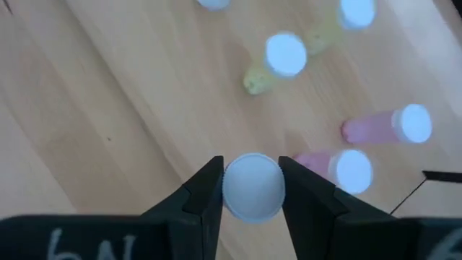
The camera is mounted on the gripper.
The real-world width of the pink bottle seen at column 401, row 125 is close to 0.9 inches.
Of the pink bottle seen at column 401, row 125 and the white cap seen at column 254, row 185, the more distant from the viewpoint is the pink bottle.
